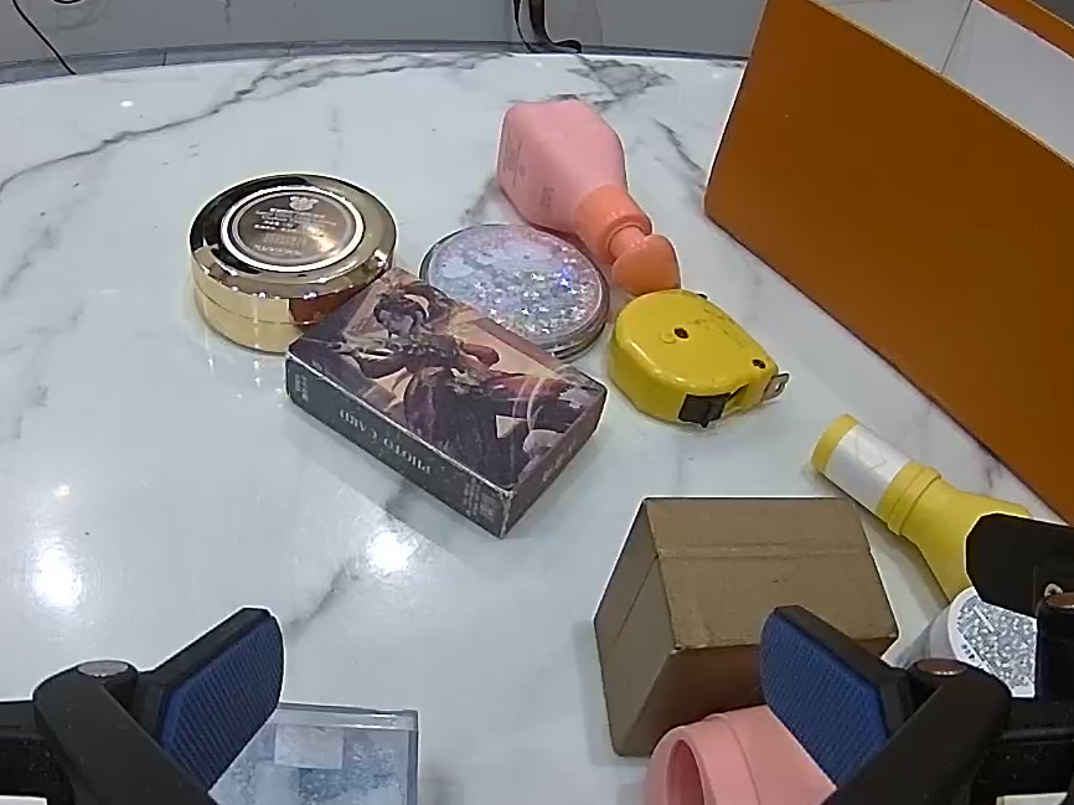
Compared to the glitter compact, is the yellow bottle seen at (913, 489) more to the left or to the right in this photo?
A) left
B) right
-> B)
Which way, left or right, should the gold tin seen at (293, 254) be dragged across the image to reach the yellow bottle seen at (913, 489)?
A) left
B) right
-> B)
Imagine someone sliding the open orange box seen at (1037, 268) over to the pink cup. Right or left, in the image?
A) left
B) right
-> A)
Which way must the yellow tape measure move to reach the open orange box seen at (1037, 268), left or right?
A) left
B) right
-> B)
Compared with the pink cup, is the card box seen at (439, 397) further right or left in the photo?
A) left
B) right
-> A)
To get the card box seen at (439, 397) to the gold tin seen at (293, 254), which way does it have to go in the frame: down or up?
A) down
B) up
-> B)
